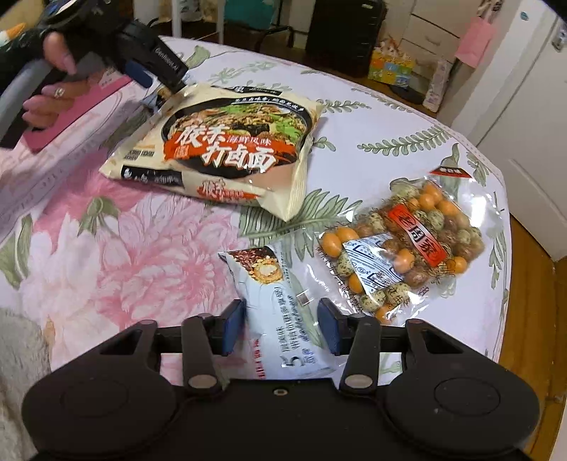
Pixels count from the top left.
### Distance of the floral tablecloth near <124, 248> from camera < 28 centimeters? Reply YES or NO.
YES

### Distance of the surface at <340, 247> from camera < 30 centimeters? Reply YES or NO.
YES

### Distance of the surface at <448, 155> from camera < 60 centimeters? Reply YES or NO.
YES

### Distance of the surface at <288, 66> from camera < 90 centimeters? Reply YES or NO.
YES

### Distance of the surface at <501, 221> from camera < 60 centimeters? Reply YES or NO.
YES

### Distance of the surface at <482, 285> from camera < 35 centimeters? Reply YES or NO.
YES

